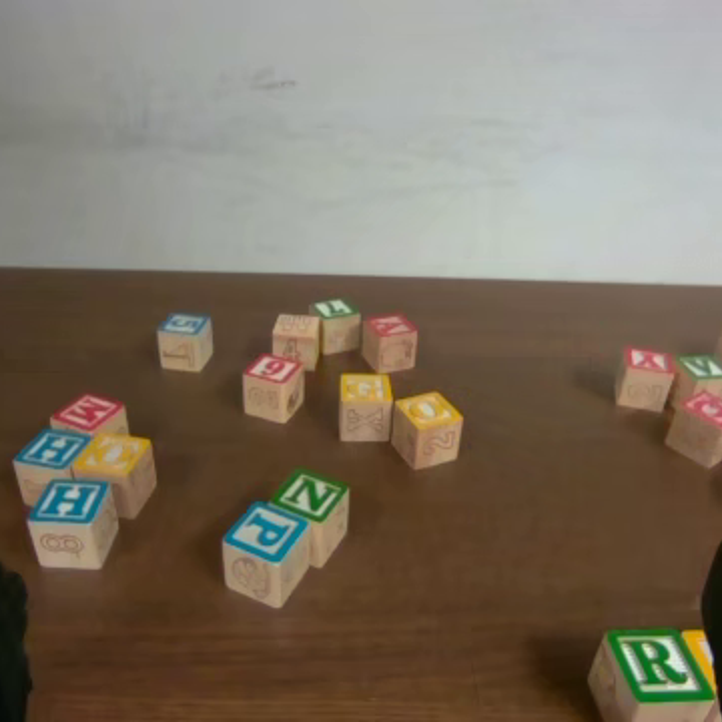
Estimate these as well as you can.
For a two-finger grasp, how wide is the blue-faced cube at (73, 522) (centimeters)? 3.9 centimetres
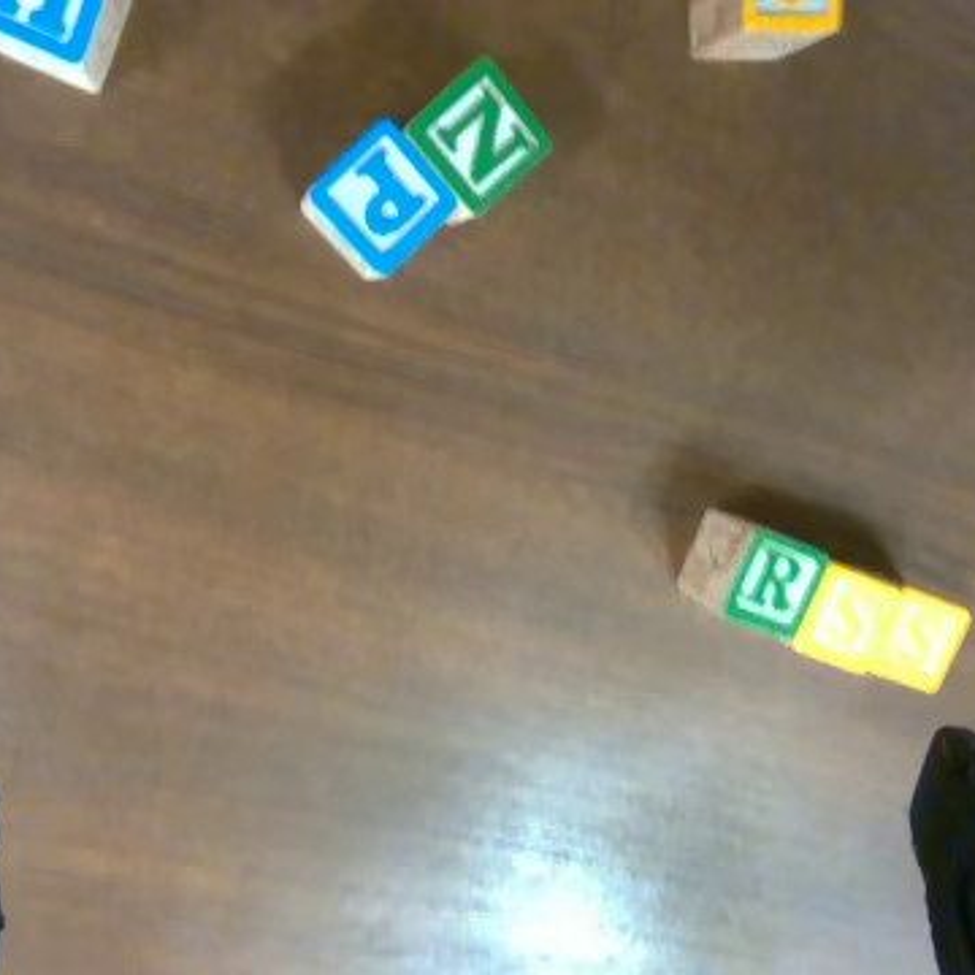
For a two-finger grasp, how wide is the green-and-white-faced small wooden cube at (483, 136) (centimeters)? 2.9 centimetres
